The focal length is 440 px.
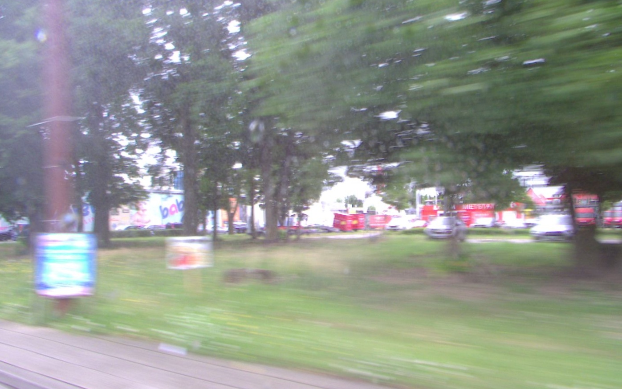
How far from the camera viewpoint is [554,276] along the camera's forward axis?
1032cm

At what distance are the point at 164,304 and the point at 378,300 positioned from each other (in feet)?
11.7

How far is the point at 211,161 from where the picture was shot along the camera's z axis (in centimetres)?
3126

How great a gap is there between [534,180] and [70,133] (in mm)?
11861

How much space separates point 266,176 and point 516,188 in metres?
19.5

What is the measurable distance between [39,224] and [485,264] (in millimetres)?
20727

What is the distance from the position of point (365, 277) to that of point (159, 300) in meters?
4.73

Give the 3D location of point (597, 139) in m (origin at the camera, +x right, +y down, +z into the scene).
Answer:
(3.61, -0.67, 5.40)

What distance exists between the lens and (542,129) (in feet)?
20.5

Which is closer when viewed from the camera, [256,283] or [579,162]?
[579,162]

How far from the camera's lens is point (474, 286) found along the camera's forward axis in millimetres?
8420

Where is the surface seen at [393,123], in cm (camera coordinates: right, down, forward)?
(123, -100, 652)

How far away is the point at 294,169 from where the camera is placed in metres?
29.3

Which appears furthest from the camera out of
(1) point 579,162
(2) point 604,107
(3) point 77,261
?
(3) point 77,261

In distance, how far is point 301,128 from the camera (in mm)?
7088

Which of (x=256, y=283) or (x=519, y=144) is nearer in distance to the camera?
(x=519, y=144)

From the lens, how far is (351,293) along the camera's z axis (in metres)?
8.15

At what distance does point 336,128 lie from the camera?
741cm

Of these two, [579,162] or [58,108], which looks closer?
[579,162]

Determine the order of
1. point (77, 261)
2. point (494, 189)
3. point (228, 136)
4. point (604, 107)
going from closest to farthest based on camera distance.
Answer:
point (604, 107) → point (77, 261) → point (494, 189) → point (228, 136)

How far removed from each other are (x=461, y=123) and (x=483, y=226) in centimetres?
3658

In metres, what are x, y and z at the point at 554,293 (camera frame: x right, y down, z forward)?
(4.76, 1.86, 8.22)

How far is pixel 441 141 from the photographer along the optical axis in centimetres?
692
